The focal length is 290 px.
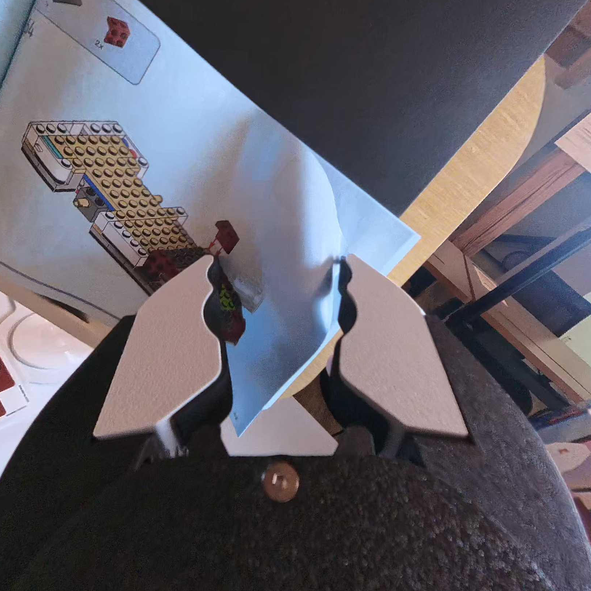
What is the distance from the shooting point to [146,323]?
86 millimetres

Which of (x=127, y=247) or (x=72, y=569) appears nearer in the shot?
(x=72, y=569)

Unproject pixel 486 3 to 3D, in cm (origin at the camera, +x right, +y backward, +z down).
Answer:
(6.7, -10.0, -10.4)

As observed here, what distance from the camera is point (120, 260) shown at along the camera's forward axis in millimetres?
130

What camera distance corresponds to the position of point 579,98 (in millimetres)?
3453

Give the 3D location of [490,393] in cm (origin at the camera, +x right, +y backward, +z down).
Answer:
(4.4, -7.2, 2.2)

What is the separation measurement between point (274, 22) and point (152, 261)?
0.108 m

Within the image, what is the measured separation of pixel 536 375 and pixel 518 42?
69.26 inches

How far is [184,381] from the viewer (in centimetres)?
7.1

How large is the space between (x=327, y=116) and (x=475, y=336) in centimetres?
150.5

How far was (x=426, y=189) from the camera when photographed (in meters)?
0.122

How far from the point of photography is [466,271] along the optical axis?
1594 mm

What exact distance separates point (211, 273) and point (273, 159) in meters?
0.052

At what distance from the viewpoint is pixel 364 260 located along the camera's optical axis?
0.131 m

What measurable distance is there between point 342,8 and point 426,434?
5.47 inches

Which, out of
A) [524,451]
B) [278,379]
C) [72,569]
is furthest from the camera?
[278,379]

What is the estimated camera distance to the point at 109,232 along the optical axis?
12.5 centimetres

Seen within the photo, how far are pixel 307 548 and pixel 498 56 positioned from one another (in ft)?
0.513

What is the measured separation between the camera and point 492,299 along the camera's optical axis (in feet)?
3.716

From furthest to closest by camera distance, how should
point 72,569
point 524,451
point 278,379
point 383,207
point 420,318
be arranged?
1. point 278,379
2. point 383,207
3. point 420,318
4. point 524,451
5. point 72,569

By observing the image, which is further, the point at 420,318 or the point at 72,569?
the point at 420,318

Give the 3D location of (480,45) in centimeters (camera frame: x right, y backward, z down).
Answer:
(6.7, -10.4, -9.2)
